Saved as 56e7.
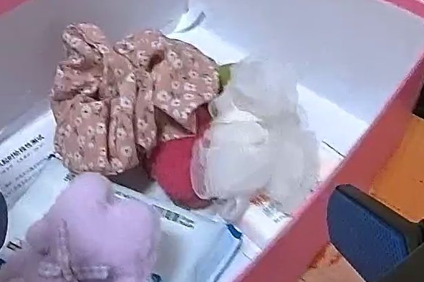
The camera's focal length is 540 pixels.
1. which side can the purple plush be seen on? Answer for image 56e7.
left
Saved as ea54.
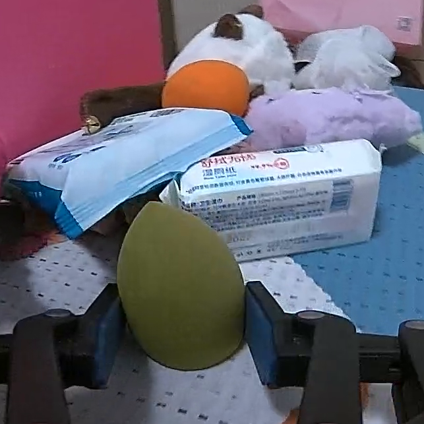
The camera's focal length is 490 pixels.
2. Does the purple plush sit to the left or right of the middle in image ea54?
right
